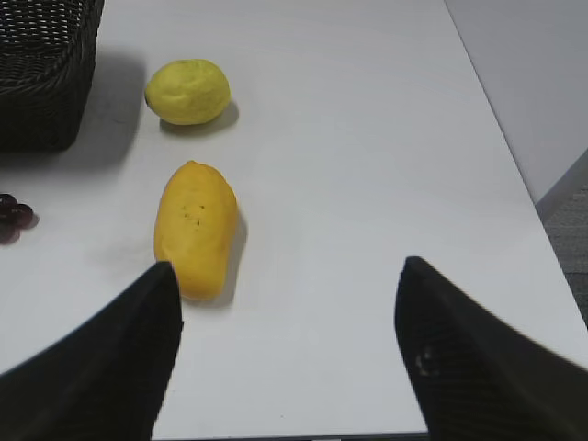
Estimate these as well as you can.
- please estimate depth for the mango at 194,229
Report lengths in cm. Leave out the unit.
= 32.2
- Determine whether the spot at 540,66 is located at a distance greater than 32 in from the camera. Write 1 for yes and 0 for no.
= 0
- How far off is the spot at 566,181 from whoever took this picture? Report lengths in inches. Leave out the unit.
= 15.6
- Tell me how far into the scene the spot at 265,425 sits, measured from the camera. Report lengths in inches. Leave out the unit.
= 11.8
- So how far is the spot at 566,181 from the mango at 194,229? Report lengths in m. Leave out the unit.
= 0.320
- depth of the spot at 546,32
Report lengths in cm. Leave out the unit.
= 41.5
